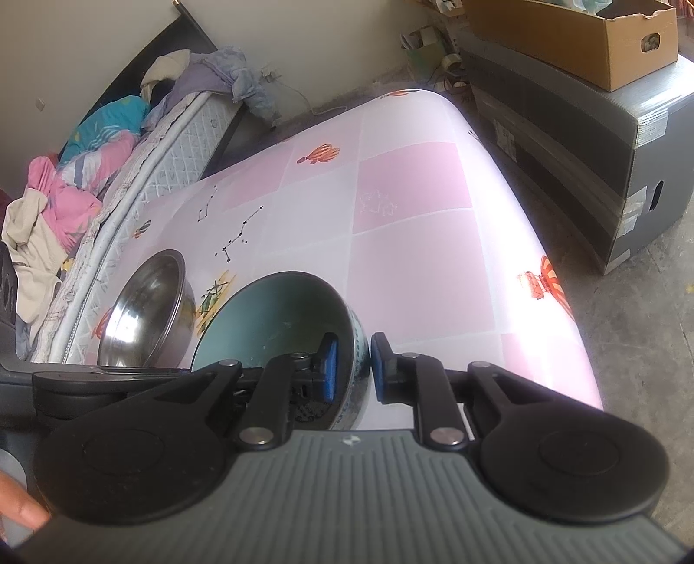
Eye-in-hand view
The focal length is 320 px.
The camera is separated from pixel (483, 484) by 4.2 centimetres.
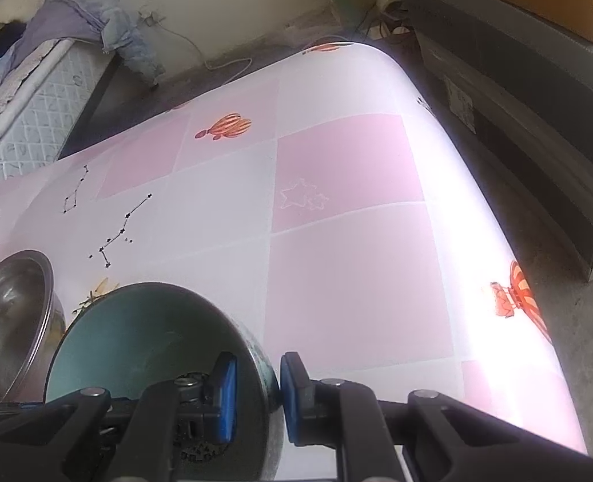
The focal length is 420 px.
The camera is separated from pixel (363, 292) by 23.6 centimetres.
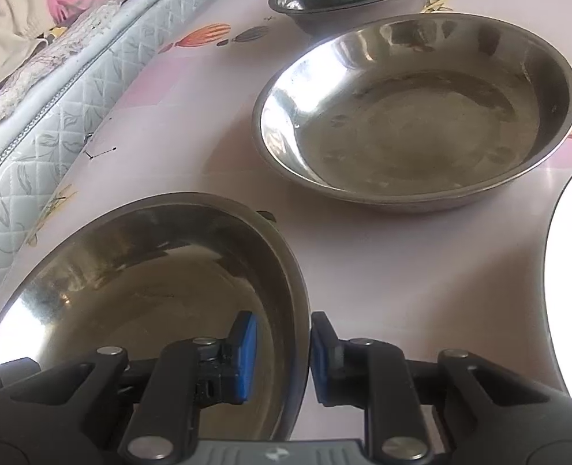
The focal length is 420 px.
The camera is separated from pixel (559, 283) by 13.5 centimetres.
